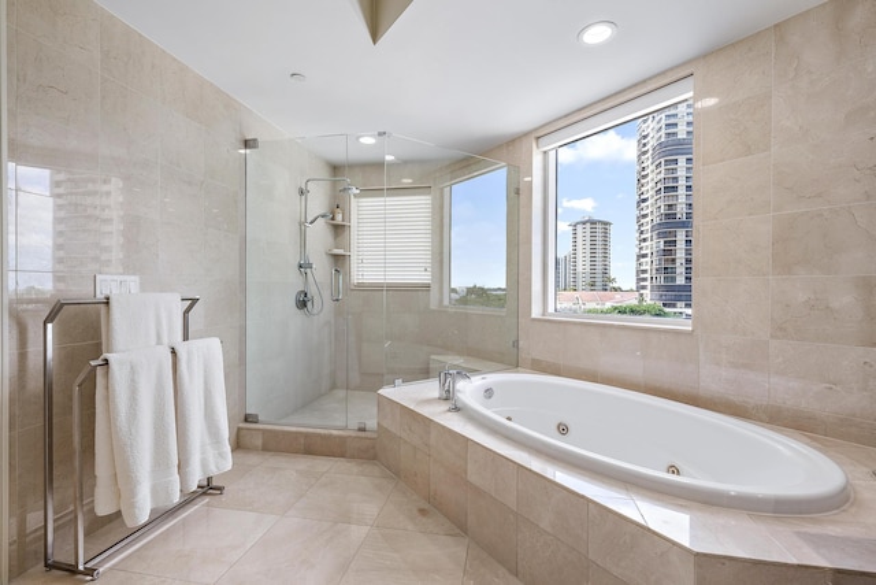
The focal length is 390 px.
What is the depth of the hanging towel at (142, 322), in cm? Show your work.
Edges: (102, 322), (183, 322)
Physical size: about 33.5 cm
Size in pixels = 183 - 102 = 81 px
Depth = focal length * physical size / size in pixels = 390 * 33.5 / 81 = 161.3 cm
